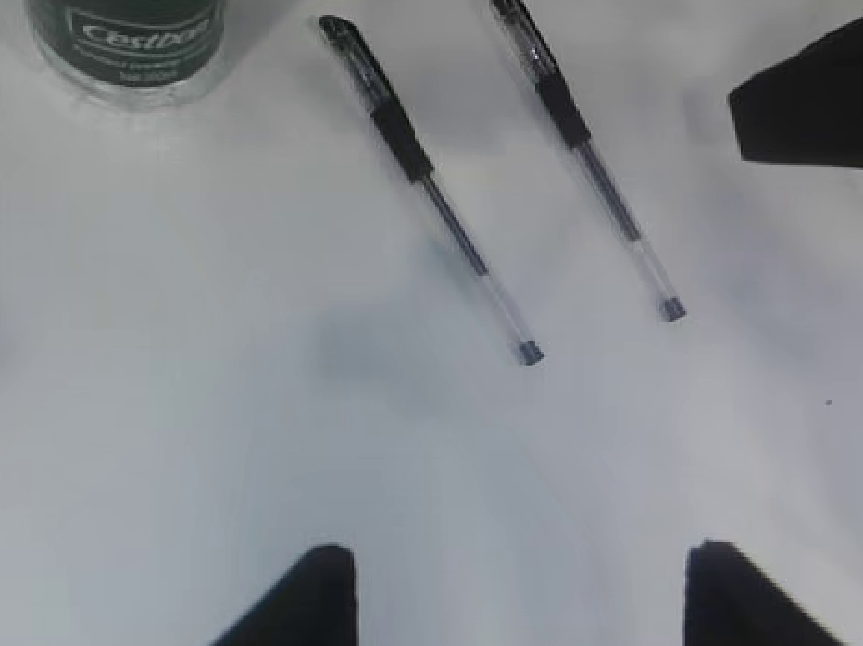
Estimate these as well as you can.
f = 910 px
Is my hand nearer to the bottle at (x=128, y=24) or to the pen at (x=376, y=89)?
=> the bottle
